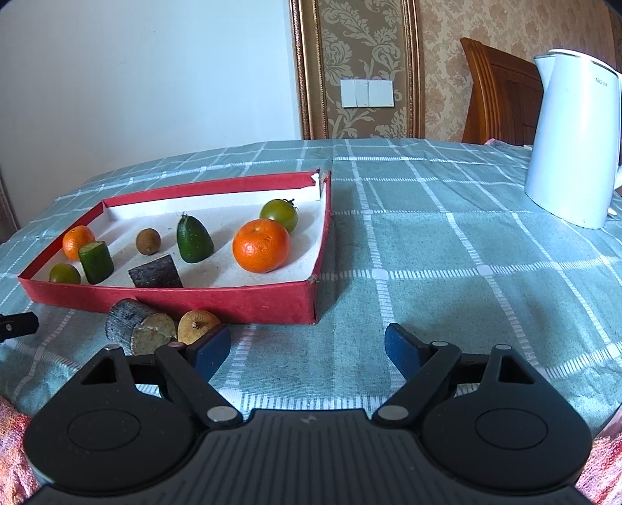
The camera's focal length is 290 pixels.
**Question:** For this image, determine the depth of the dark cut chunk at (156, 273). I need it in centimetres. Tell me briefly.
**Answer:** About 18.3 centimeters from the camera.

**Question:** Please report the distance between the lens and the white switch plate at (367, 93). I need it in centimetres. Tell me briefly.
**Answer:** Its depth is about 77.1 centimeters.

**Question:** Looking at this photo, is the dark green avocado-shaped fruit at (194, 241) or the carved wooden headboard at (498, 93) farther from where the picture was taken? Tell me briefly.
**Answer:** The carved wooden headboard is farther.

**Question:** Can you tell how far the surface at (107, 220) is from the camera (centimetres)? Tell me briefly.
**Answer:** 34.6 centimeters or so.

**Question:** Checking: how far is the yellow-green round fruit at (64, 274) from my camera right now (centimetres)? Tell me briefly.
**Answer:** 19.8 centimeters or so.

**Question:** For this image, is the green cut cylinder at (96, 262) less than 9 centimeters away from the camera? Write 1 for yes and 0 for no.
**Answer:** 0

**Question:** How far off is the small brown round fruit at (148, 241) from whoever took this picture (centimetres)? Tell me briefly.
**Answer:** That's 24.9 centimeters.

